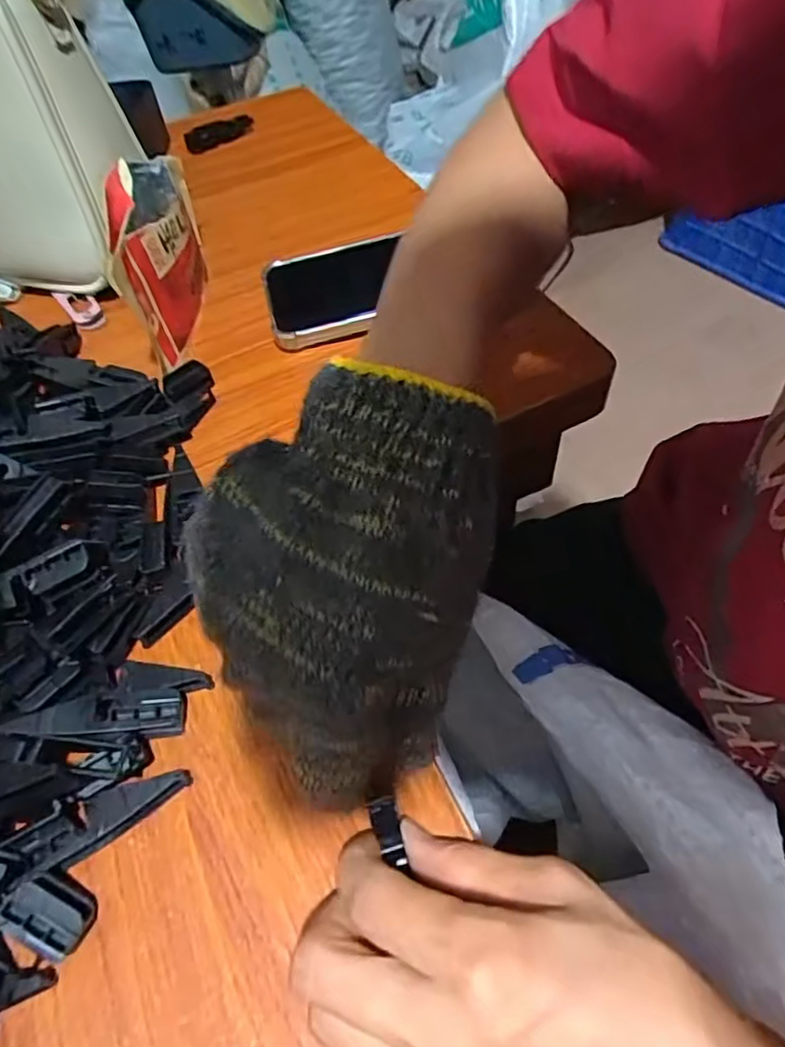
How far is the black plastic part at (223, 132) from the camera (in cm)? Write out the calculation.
Endpoints: (185, 144), (253, 121)
Real size ≈ 6.6 cm
Size in pixels = √((253 − 185)² + (144 − 121)²) = 72 px
Focal length ≈ 640 px
Depth = focal length × real size / size in pixels = 640 × 6.6 / 72 = 58.7 cm
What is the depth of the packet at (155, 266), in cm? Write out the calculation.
Endpoints: (150, 160), (164, 375)
Real size ≈ 13.6 cm
Size in pixels = √((164 − 150)² + (375 − 160)²) = 215 px
Depth = focal length × real size / size in pixels = 640 × 13.6 / 215 = 40.5 cm
